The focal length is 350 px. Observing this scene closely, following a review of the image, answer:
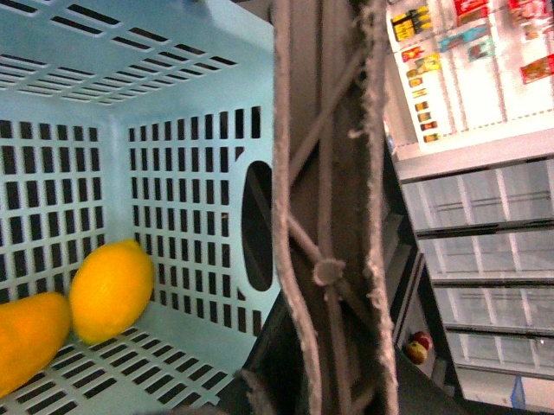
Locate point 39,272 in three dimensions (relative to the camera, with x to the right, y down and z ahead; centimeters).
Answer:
(-19.1, 4.9, 27.6)

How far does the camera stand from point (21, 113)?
0.26m

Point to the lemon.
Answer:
[112, 289]

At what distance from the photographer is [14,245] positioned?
0.862ft

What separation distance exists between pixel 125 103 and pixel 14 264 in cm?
15.2

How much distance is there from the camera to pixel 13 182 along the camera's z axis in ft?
0.86

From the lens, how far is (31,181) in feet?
0.89

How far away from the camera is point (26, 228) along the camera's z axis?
10.58 inches

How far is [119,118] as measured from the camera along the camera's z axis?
0.30 metres

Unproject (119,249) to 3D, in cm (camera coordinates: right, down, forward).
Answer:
(-12.9, 3.1, 28.2)

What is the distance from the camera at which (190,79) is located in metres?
0.22

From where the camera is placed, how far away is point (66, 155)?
0.29 metres

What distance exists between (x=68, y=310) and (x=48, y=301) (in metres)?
0.02
